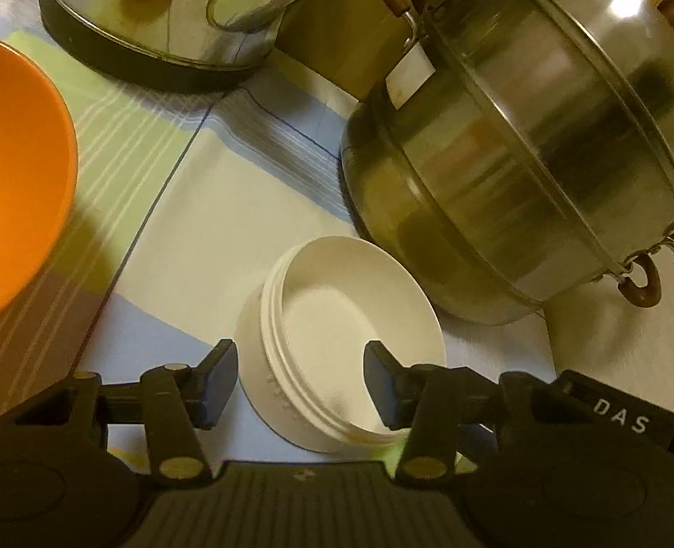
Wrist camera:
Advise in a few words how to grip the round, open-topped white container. Grip gently across its sides.
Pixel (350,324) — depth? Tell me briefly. Depth: 27.1 cm.
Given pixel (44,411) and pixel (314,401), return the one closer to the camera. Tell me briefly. Pixel (44,411) is nearer.
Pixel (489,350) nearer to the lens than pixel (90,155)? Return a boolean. false
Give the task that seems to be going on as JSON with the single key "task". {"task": "picking up or placing a white tub"}
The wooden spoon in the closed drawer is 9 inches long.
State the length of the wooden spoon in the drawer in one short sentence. The wooden spoon is 9 inches long.
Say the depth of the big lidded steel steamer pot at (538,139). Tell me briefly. 21.6 cm from the camera.
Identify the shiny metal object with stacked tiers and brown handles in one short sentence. It looks like a stainless steel steamer pot.
